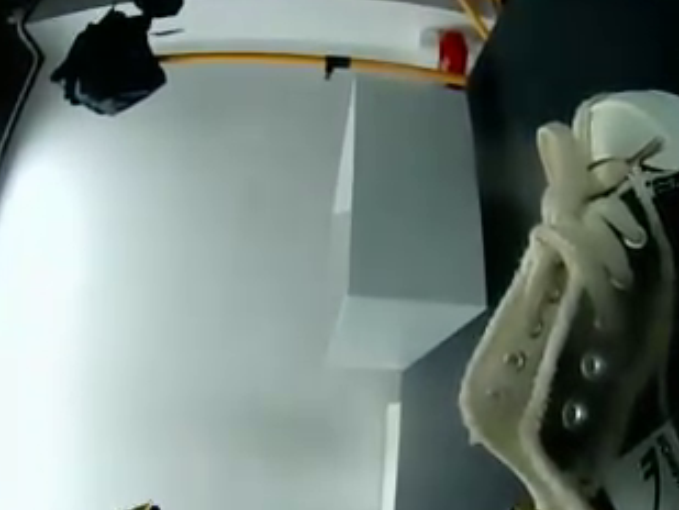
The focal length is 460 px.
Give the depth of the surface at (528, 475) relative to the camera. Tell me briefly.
I'd estimate 0.18 m.
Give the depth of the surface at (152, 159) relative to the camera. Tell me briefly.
I'd estimate 1.90 m.
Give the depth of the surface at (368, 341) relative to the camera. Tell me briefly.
I'd estimate 0.60 m.
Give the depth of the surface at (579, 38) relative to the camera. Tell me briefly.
I'd estimate 0.29 m.
